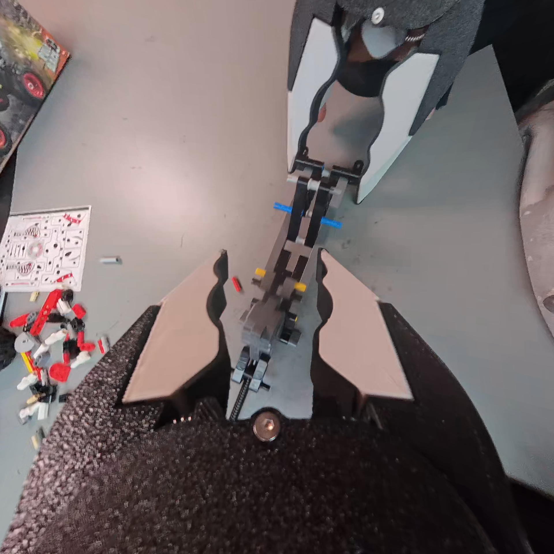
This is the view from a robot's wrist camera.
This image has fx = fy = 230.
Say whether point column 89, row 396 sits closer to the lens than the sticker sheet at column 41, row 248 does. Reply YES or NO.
YES
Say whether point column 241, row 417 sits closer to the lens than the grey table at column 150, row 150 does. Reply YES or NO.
YES
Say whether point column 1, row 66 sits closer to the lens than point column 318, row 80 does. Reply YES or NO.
NO
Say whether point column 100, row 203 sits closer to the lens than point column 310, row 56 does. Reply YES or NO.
NO
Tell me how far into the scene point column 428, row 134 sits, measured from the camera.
8.4in
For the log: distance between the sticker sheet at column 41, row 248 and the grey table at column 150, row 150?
7.3in
